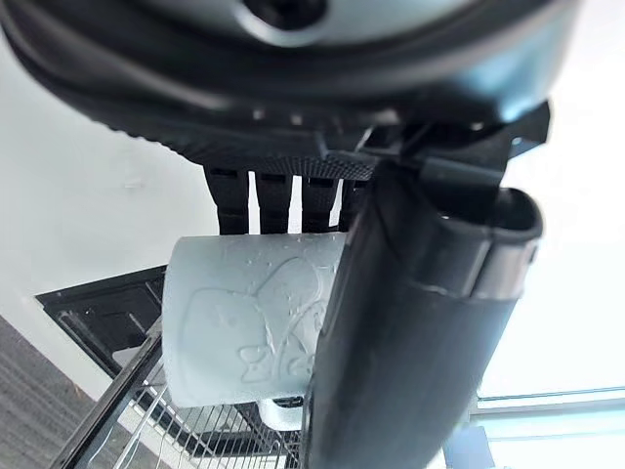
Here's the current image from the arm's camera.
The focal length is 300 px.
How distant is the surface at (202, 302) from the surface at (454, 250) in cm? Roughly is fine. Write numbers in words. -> eight centimetres
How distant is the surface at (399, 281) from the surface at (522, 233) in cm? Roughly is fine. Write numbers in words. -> two centimetres
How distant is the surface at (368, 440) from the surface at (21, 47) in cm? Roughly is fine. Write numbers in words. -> nine centimetres
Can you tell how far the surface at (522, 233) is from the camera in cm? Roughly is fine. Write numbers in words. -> five centimetres
